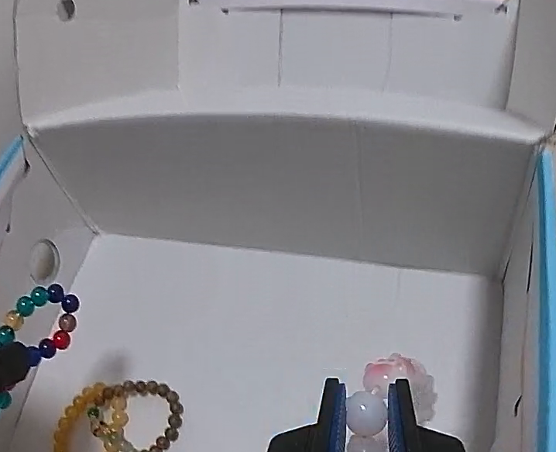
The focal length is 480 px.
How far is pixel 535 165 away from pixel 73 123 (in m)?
0.280

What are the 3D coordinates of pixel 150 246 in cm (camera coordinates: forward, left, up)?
(37.4, 10.3, -1.5)

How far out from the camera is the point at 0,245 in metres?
0.298

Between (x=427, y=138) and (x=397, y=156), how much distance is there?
0.81 inches

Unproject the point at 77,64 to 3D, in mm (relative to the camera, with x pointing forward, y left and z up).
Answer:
(355, 169, 134)

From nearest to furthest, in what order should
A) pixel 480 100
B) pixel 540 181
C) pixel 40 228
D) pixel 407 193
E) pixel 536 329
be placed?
pixel 536 329 → pixel 540 181 → pixel 407 193 → pixel 40 228 → pixel 480 100

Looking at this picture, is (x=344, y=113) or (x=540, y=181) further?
(x=344, y=113)

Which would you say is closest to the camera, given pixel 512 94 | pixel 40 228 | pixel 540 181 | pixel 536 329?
pixel 536 329

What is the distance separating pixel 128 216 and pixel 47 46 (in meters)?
0.152

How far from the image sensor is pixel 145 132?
0.284 m

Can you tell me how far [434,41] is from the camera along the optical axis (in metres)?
0.412

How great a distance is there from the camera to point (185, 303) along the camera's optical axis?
0.334 m

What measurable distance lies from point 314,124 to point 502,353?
17.0 cm

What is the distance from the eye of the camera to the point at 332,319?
0.300m

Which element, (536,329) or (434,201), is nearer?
(536,329)

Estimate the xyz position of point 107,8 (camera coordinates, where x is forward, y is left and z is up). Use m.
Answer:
(0.377, 0.159, 0.193)

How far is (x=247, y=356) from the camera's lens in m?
0.298

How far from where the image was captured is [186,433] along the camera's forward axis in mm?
274

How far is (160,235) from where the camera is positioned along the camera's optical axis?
0.370 meters

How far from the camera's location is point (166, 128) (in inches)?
10.89

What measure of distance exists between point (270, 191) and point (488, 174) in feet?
0.425

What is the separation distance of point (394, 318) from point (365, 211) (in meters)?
0.071

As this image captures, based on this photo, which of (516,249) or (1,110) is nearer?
(516,249)
